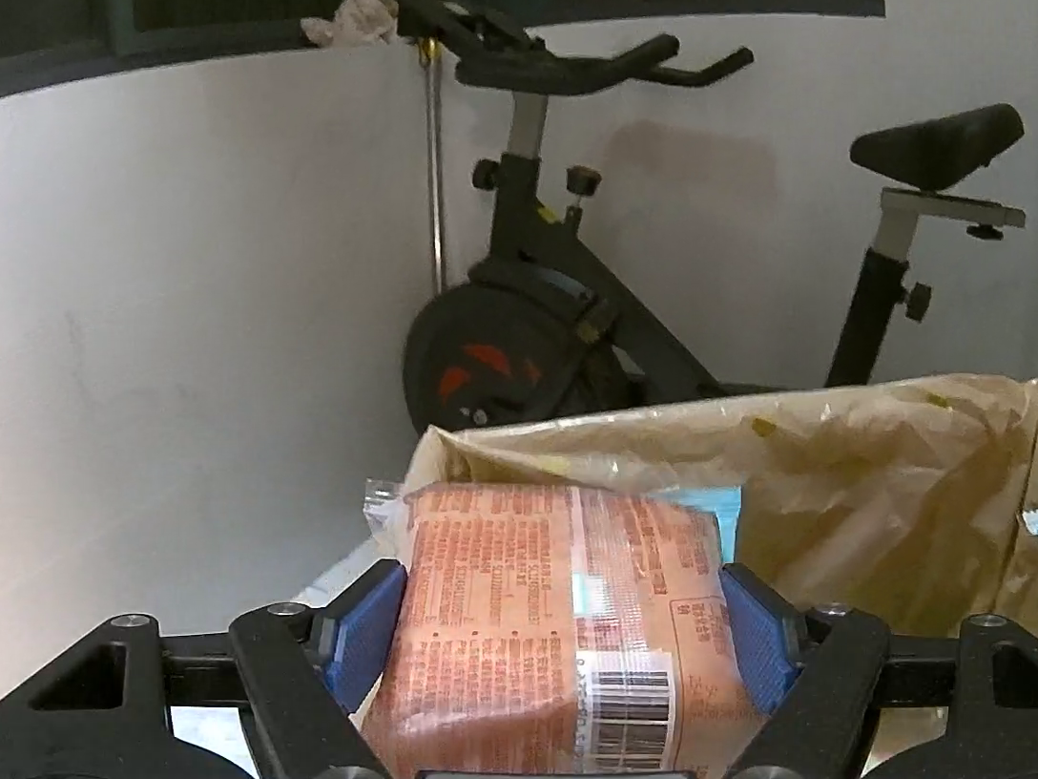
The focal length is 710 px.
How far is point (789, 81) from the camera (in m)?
1.076
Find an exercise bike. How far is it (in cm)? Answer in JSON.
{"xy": [527, 343], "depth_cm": 119.4}
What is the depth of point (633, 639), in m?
0.128
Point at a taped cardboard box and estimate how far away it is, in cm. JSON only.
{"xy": [887, 498], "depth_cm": 30.1}
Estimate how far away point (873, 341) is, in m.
0.931
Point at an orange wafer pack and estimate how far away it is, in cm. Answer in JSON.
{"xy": [564, 632], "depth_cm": 12.9}
